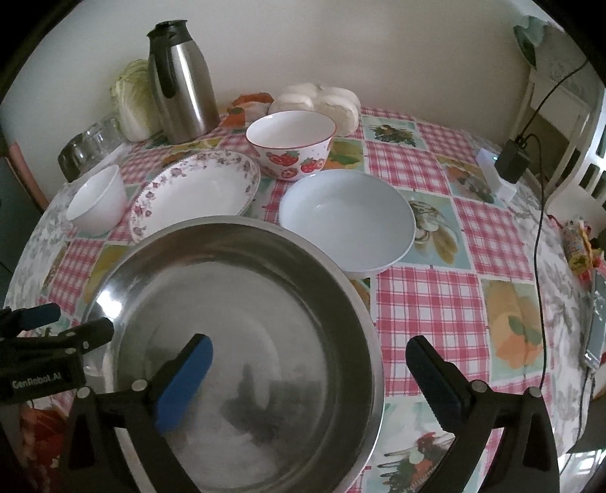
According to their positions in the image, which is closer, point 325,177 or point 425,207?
point 325,177

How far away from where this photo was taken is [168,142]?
0.392m

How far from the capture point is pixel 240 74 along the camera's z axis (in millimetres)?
410

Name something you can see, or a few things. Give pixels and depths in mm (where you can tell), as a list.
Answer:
- wide white bowl (349, 220): 218 mm
- table (428, 303): 199 mm
- strawberry bowl (291, 146)

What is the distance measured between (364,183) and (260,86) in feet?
1.507

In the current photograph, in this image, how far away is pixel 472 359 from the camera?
0.545 ft

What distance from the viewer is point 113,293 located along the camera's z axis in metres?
0.148

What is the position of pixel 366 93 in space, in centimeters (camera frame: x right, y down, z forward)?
(14.2, -41.5, 43.0)

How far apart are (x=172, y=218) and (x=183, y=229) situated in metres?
0.117

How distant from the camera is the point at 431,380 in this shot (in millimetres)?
73

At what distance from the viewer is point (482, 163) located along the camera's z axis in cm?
31.8

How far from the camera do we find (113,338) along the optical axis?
0.142 meters

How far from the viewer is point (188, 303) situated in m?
0.170

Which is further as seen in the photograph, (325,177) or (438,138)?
(438,138)

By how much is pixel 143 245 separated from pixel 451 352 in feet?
0.953

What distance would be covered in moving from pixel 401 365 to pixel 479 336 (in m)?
0.093

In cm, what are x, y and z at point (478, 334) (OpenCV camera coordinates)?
(17.1, 6.7, 17.8)

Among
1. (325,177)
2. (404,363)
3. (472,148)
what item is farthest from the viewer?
(472,148)
